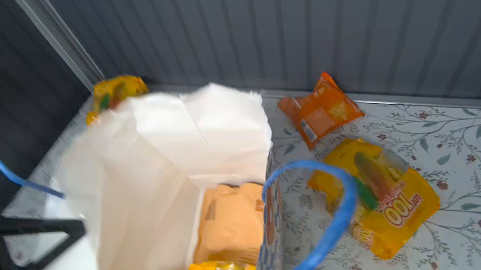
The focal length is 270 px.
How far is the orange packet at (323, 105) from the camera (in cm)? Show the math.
Physical size ≈ 12.0 cm
Opposite edges: (294, 125), (344, 93)
Size in the image = sqrt((344 - 294)^2 + (125 - 93)^2) = 59 px
Depth = focal length * physical size / size in the image = 270 * 12.0 / 59 = 54.9 cm
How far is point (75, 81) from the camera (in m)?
0.801
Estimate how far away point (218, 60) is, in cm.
67.0
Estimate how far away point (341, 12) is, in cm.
49.4
